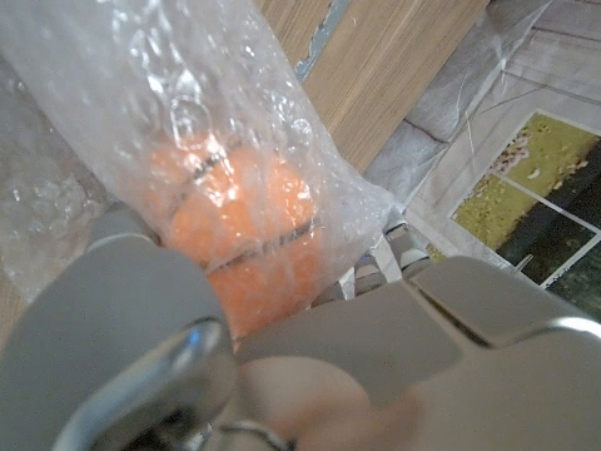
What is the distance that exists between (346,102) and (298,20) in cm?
12.1

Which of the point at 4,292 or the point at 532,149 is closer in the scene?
the point at 4,292

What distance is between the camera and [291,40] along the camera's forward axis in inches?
8.15

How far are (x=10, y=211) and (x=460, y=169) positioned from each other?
0.455m

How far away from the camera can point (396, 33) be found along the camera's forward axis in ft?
0.961

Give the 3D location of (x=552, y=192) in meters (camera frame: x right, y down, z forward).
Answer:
(0.284, -0.034, 0.335)

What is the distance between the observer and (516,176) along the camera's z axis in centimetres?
35.8

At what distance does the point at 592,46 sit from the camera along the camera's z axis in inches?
12.96

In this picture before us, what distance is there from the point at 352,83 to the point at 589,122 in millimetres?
260

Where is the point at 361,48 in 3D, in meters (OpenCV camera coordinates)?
(0.056, -0.152, 0.269)

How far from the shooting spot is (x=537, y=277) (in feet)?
1.106

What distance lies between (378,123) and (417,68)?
7.4 centimetres

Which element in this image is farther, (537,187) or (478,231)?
(478,231)

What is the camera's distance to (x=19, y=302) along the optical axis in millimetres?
183

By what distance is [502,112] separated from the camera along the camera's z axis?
375mm

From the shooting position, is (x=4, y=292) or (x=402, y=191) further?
(x=402, y=191)

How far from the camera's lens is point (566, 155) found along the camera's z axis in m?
0.330

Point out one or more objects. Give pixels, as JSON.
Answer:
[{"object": "ball", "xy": [247, 232]}]
